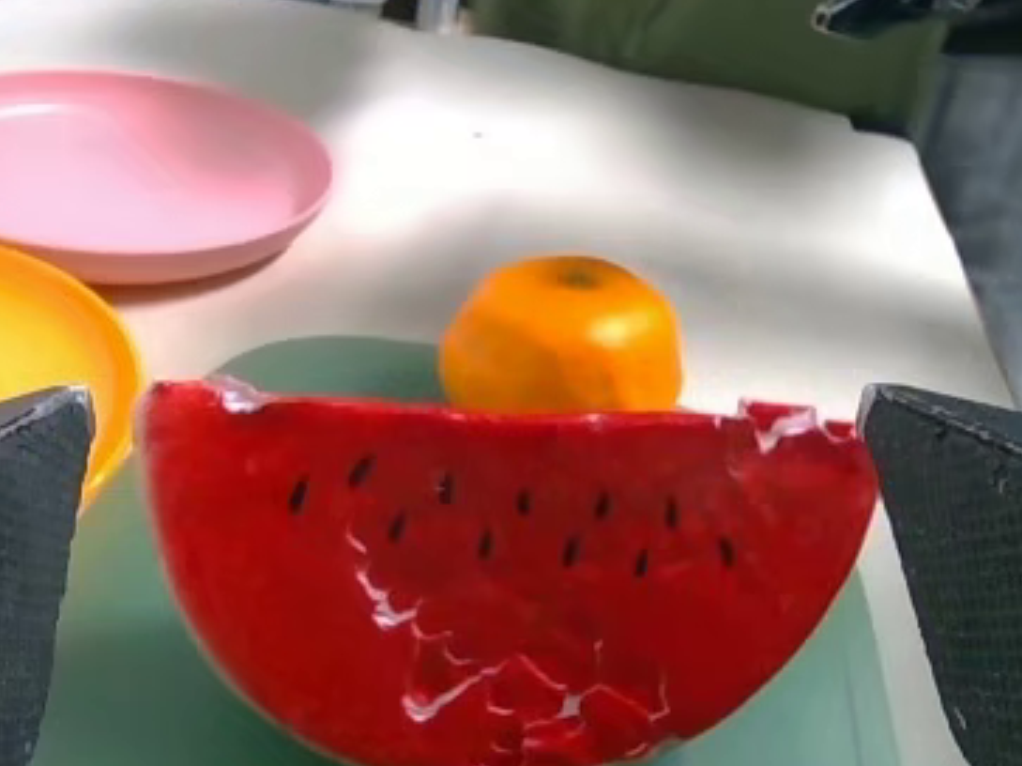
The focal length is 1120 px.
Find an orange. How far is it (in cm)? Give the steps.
Position in the image: (556, 336)
Edge pixels: (446, 335), (679, 335)
Apparent span = 679 − 446 = 233 px
Actual span ≈ 7.0 cm
Distance = focal length × actual span ÷ apparent span = 1120 × 7.0 ÷ 233 = 33.6 cm
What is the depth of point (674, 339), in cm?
34.1
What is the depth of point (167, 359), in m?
0.377
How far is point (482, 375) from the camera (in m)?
0.330
